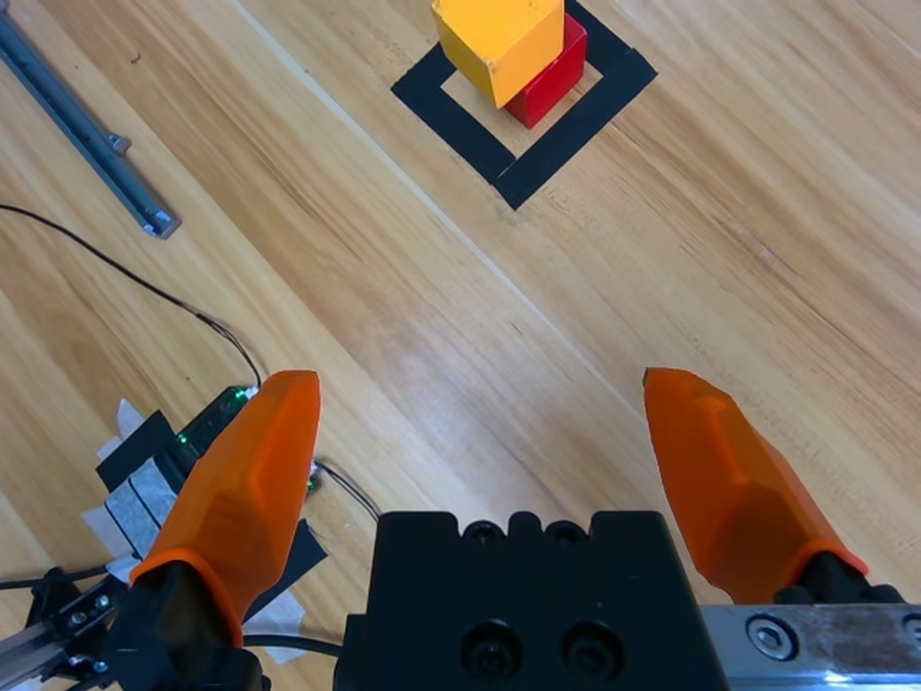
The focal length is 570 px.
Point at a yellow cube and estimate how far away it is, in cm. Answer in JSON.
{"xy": [500, 42], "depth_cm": 22.8}
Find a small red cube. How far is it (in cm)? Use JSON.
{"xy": [561, 75], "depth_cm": 27.9}
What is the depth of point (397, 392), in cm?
30.9
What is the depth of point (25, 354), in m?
0.351
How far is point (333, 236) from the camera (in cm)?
31.9
